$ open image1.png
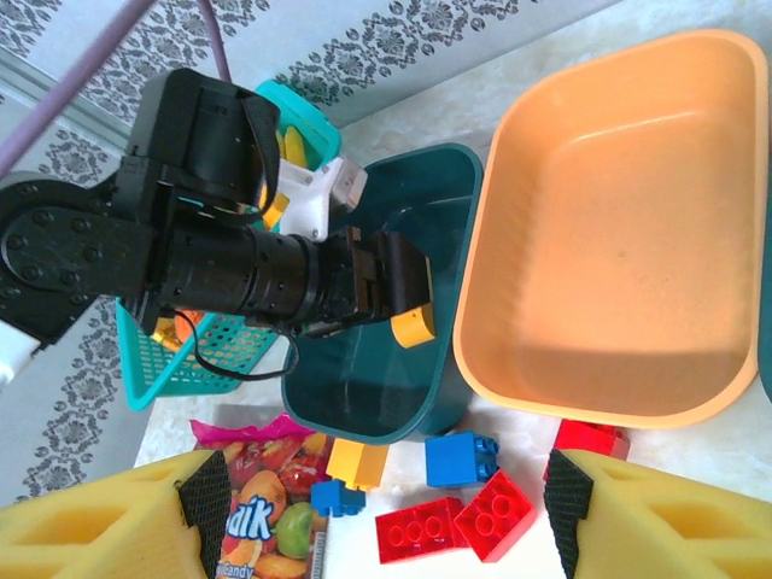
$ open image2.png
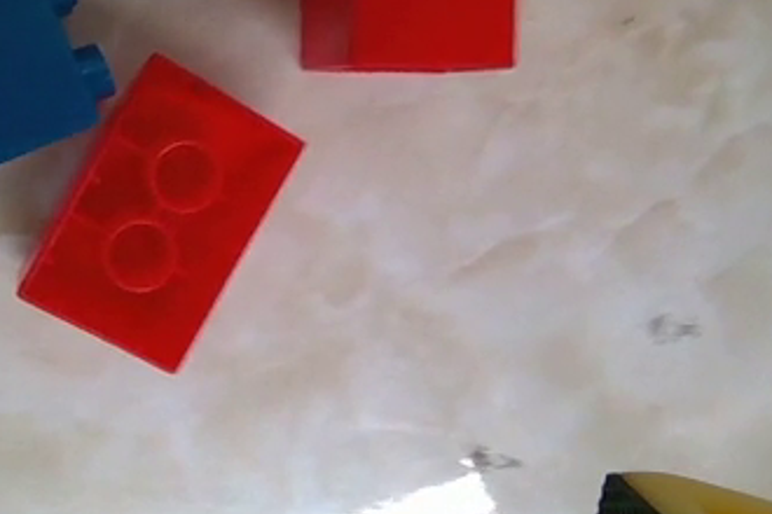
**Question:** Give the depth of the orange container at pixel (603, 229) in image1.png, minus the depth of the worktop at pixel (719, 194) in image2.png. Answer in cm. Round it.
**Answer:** 12

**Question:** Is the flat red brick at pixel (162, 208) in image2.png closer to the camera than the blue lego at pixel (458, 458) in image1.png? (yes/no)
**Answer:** Yes

